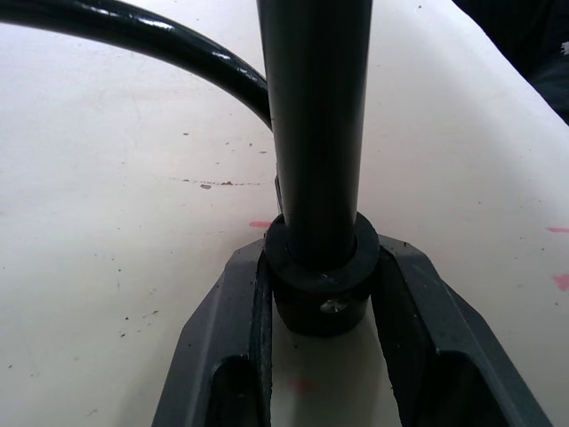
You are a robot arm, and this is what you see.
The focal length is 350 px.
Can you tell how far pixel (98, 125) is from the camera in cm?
About 15.2 centimeters.
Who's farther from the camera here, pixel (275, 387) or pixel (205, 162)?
Pixel (205, 162) is deeper.
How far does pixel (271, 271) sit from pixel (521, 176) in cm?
Somewhere around 11.7 centimeters.
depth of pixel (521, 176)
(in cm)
13.9 centimeters or so.
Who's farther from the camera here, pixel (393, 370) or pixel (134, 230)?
The farther one is pixel (134, 230).
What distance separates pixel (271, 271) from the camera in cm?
That's 8.0 centimeters.
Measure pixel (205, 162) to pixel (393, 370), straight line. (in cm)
Best guess: 10.0 centimeters.
